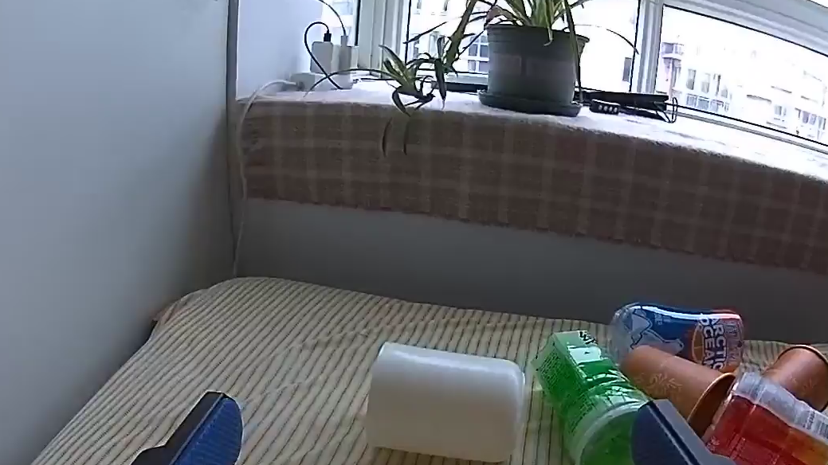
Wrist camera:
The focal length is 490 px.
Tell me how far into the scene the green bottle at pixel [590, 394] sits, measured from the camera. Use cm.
30.4 cm
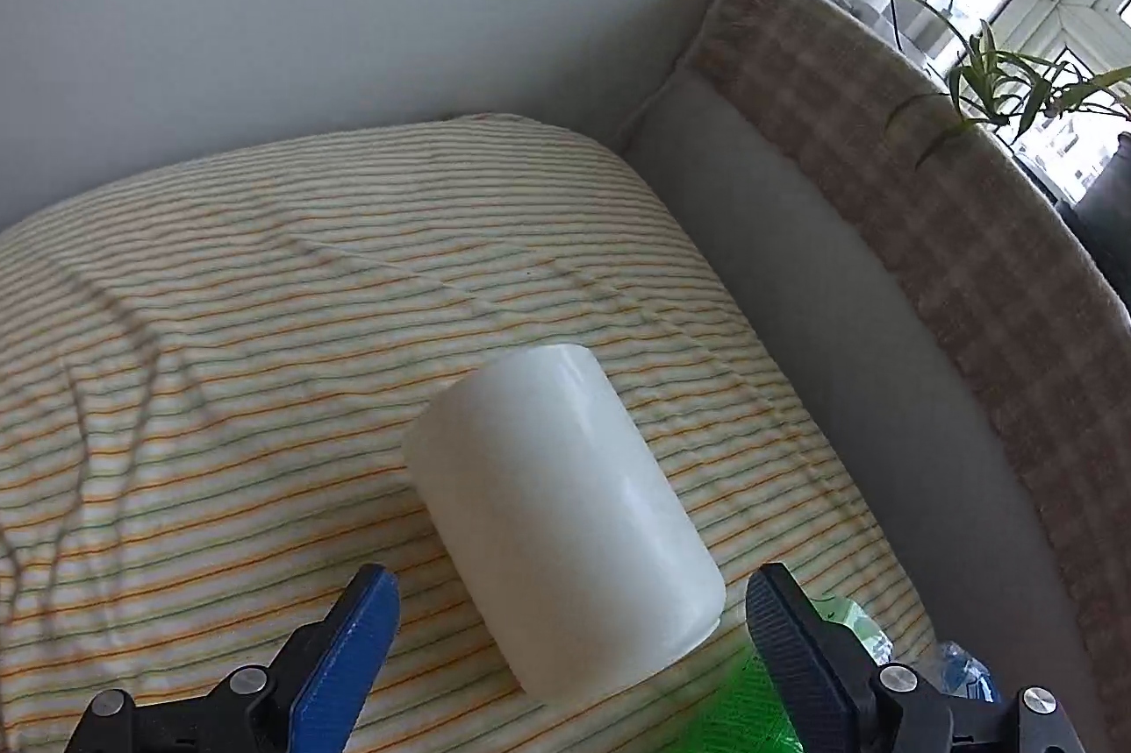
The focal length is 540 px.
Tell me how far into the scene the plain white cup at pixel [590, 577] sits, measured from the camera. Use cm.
13.4 cm
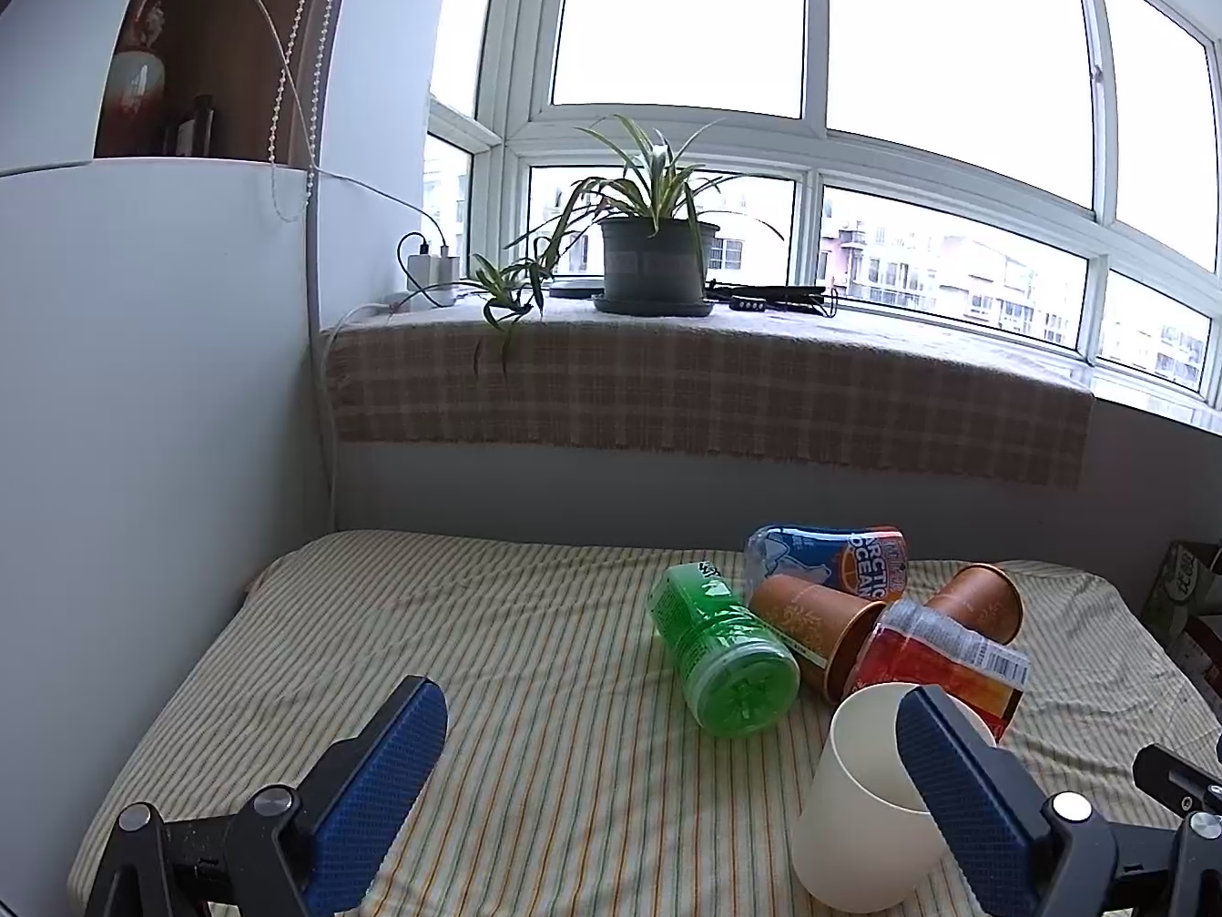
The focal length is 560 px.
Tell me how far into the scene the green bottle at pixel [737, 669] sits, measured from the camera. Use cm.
28.9 cm
